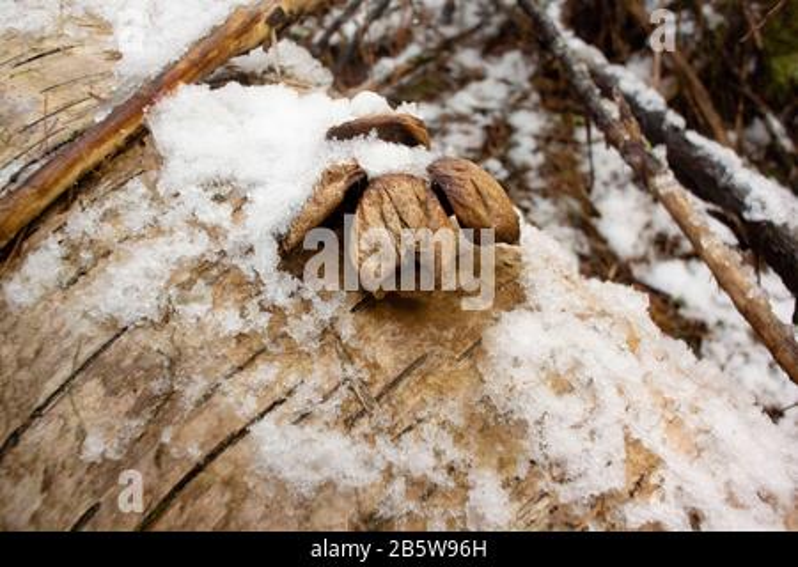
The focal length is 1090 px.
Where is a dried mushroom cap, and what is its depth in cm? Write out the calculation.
Location: (391, 224)
Edges: (360, 279), (422, 179)
Apparent size = sqrt((422 - 360)^2 + (279 - 179)^2) = 118 px
True size: about 3.9 cm
Distance from the camera = focal length * true size / apparent size = 1090 * 3.9 / 118 = 36.0 cm
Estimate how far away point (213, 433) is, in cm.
34.2
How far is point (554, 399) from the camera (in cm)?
36.2
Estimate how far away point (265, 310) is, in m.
0.370
